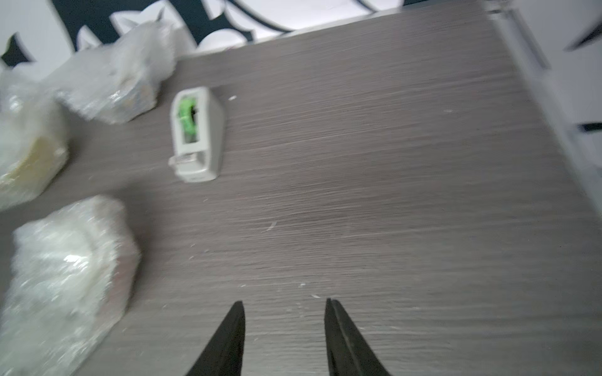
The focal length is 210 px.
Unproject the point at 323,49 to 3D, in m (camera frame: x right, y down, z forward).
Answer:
(0.052, -0.221, 0.357)

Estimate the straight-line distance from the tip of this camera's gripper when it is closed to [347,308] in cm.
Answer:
15.0

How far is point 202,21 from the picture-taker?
39.3 cm

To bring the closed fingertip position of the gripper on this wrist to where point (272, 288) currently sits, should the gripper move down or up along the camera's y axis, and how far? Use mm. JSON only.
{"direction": "down", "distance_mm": 54}

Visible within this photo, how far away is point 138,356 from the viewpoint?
24.3cm

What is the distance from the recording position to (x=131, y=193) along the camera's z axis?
0.326 metres

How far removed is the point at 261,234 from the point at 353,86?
243 mm

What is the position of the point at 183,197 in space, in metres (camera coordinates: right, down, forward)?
(-0.157, 0.012, 0.303)

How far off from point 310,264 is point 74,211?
26.4 cm

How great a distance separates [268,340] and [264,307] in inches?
1.15

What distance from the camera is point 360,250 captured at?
0.234 meters

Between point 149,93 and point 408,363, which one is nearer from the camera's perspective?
point 408,363

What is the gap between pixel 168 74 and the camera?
0.378m

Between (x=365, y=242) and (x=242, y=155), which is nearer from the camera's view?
(x=365, y=242)

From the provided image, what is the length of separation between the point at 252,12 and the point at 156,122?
25.3 cm

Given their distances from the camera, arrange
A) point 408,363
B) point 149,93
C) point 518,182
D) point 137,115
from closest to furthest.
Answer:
point 408,363, point 518,182, point 149,93, point 137,115

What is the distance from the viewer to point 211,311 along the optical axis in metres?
0.243

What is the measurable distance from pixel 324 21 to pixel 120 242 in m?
0.447

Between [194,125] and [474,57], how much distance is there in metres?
0.397

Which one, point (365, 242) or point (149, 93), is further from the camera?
point (149, 93)

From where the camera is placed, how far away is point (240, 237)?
0.875ft

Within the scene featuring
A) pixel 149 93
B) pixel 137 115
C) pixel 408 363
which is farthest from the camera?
pixel 137 115

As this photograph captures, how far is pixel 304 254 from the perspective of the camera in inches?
9.64

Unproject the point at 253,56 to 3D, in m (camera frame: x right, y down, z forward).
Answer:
(-0.072, -0.225, 0.384)

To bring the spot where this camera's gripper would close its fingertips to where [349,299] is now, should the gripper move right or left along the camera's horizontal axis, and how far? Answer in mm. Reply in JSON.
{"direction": "right", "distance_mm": 59}

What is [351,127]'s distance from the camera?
292mm

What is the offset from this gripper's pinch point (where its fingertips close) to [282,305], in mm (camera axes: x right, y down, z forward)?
(-12, 68, 136)
